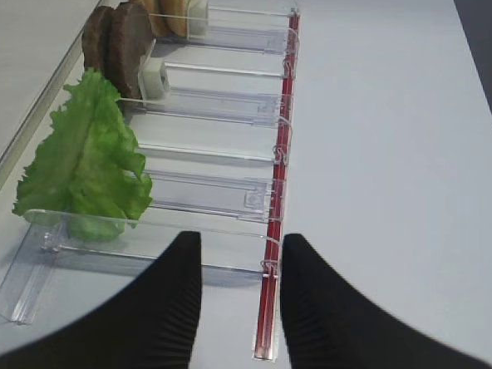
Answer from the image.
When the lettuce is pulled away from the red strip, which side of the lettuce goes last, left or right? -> right
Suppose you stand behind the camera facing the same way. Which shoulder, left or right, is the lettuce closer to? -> left
